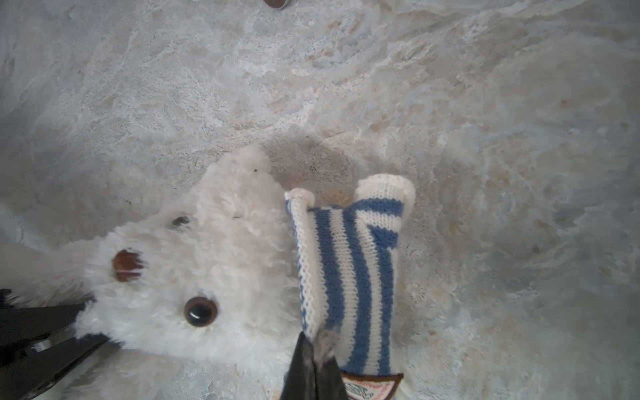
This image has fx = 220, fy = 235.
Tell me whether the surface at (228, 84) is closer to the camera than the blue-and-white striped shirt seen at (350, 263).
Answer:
No
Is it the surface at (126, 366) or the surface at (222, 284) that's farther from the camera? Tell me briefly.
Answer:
The surface at (126, 366) is farther.
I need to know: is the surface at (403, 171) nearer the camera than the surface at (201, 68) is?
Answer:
Yes
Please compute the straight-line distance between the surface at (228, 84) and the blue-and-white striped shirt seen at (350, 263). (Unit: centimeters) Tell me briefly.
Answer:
About 21.4cm.
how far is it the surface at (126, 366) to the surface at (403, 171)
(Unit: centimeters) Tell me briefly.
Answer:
approx 23.9cm
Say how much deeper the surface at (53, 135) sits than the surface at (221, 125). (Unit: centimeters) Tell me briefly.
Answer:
The surface at (53, 135) sits 5.5cm further back.
